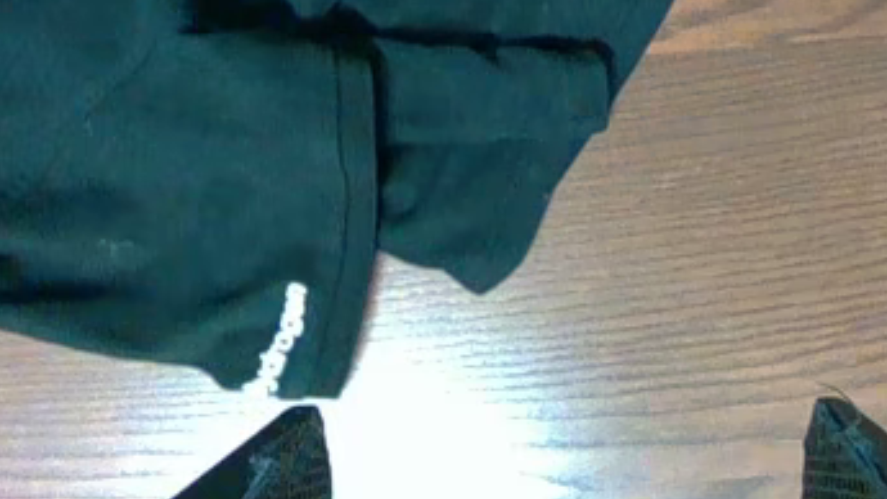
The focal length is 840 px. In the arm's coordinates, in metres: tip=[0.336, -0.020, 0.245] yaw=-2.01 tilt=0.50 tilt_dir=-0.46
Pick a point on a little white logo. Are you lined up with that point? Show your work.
Little white logo: at (291, 325)
Spot straight below the gripper: (558, 292)
Error right in the picture ≈ -0.110 m
Error up in the picture ≈ -0.014 m
Picture right, in the arm's axes = (cos(yaw), sin(yaw)) = (cos(-2.01), sin(-2.01)) = (-0.425, -0.905)
Picture up, in the arm's axes = (-sin(yaw), cos(yaw)) = (0.905, -0.425)
Move = error right × picture right + error up × picture up = -0.110 × (-0.425, -0.905) + (-0.014) × (0.905, -0.425) = (0.034, 0.105) m
New position = tip + move = (0.336, -0.020) + (0.034, 0.105) = (0.370, 0.085) m
Distance to move = √(0.034² + 0.105²) = 0.110 m
Lined up (within 0.02 m)? 0.110 ≥ 0.02, so no
